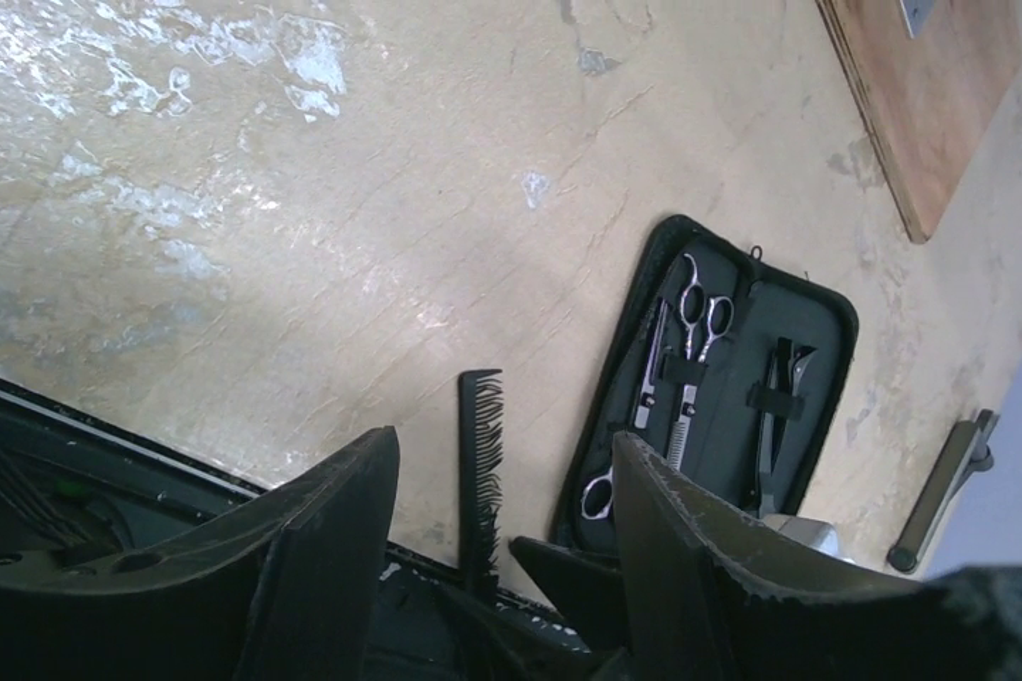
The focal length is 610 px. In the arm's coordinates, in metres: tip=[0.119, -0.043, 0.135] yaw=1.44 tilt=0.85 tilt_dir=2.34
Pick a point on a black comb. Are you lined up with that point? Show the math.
Black comb: at (481, 396)
Going straight down, the gripper lands at: (330, 347)
Gap right in the picture ~ 0.072 m
Gap up in the picture ~ -0.034 m
Picture right, in the arm's axes = (cos(yaw), sin(yaw)) = (cos(1.44), sin(1.44)) = (0.130, 0.991)
Picture up, in the arm's axes = (-sin(yaw), cos(yaw)) = (-0.991, 0.130)
Move = gap right * picture right + gap up * picture up = 0.072 * (0.130, 0.991) + (-0.034) * (-0.991, 0.130) = (0.043, 0.067) m
Target = tip + move = (0.119, -0.043) + (0.043, 0.067) = (0.162, 0.024) m
Distance to move = sqrt(0.043**2 + 0.067**2) = 0.080 m
Lined up (within 0.02 m)? 0.080 >= 0.02, so no
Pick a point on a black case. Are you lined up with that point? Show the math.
Black case: at (787, 305)
Going straight down, the gripper lands at: (330, 347)
Gap right in the picture ~ 0.303 m
Gap up in the picture ~ -0.004 m
Picture right, in the arm's axes = (cos(yaw), sin(yaw)) = (cos(1.44), sin(1.44)) = (0.130, 0.991)
Picture up, in the arm's axes = (-sin(yaw), cos(yaw)) = (-0.991, 0.130)
Move = gap right * picture right + gap up * picture up = 0.303 * (0.130, 0.991) + (-0.004) * (-0.991, 0.130) = (0.043, 0.300) m
Target = tip + move = (0.119, -0.043) + (0.043, 0.300) = (0.162, 0.257) m
Distance to move = sqrt(0.043**2 + 0.300**2) = 0.303 m
Lined up (within 0.02 m)? 0.303 >= 0.02, so no
